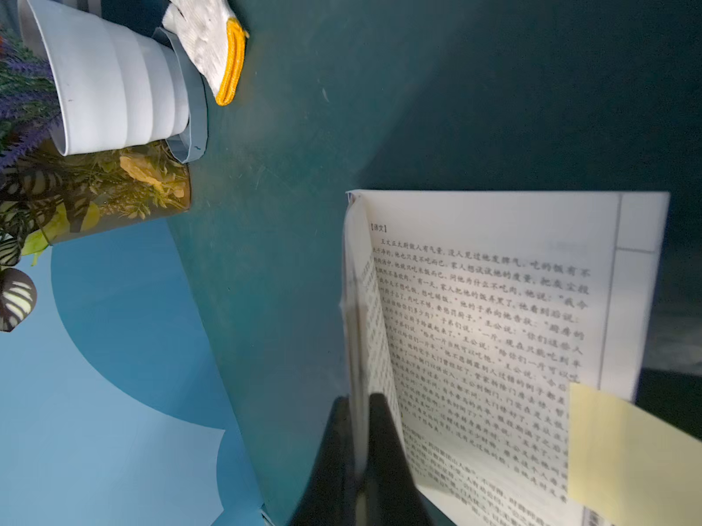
### Is the yellow sticky note less than 2 inches away from the gripper tips or not?
No

